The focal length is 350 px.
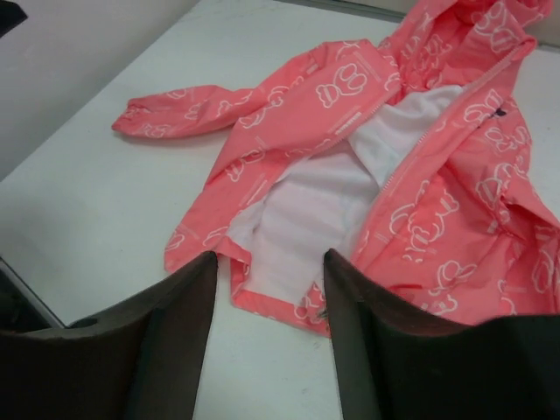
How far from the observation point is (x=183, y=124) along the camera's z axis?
55.9 centimetres

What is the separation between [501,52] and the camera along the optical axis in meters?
0.435

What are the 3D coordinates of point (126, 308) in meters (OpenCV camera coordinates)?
(-0.038, 0.023, 0.084)

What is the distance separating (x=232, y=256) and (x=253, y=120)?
18.1 centimetres

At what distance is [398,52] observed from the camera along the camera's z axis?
20.69 inches

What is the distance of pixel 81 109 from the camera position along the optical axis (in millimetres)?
675

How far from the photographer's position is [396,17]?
2.040 ft

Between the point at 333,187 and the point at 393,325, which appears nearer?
the point at 393,325

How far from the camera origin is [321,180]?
458mm

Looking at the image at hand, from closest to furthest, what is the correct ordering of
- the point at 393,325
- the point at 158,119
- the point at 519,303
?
the point at 393,325
the point at 519,303
the point at 158,119

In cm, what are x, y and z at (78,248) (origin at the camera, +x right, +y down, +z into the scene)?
(-29.7, 5.2, 50.1)

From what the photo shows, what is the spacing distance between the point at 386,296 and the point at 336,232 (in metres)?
0.336

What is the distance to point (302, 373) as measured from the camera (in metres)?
0.361

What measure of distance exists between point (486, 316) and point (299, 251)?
20.5 cm

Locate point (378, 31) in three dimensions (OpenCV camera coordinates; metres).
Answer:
(0.172, -0.323, 0.611)

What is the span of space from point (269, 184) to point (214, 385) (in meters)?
0.365

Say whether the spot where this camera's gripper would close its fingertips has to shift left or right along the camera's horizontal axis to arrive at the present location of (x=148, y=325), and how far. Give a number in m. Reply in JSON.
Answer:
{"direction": "left", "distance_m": 0.023}

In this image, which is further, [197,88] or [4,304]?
[197,88]

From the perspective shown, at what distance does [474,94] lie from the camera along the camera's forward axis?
16.44 inches

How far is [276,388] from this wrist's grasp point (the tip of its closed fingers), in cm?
26.6

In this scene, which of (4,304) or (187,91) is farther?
(187,91)

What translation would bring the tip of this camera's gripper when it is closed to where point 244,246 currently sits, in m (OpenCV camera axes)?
(-0.039, 0.020, 0.258)

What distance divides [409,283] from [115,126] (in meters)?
0.536

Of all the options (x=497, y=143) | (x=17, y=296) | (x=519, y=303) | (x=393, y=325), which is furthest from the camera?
(x=17, y=296)

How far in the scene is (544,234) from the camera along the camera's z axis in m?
0.325

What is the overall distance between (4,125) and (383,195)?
2.212 ft

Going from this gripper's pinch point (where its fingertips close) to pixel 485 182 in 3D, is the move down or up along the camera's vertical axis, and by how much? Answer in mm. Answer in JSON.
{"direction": "up", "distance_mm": 50}
